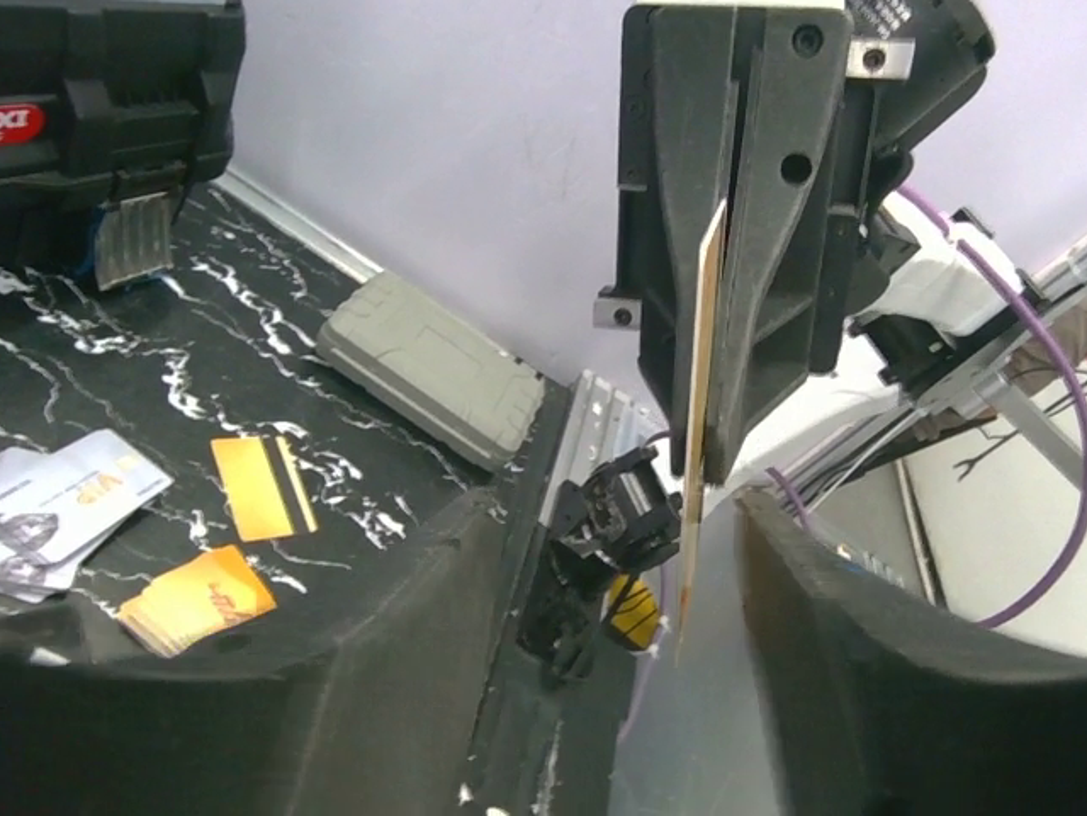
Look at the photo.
1. To help a person at the camera spot the silver VIP card at pixel column 58, row 505, should I tell them it's right or left of the gold credit card at pixel column 269, row 505?
left
2. If you cut out the silver VIP card at pixel column 58, row 505 and the gold credit card at pixel column 269, row 505 and pasted them in a row keeping their left-to-right order, which would be leftmost, the gold credit card at pixel column 269, row 505 or the silver VIP card at pixel column 58, row 505?
the silver VIP card
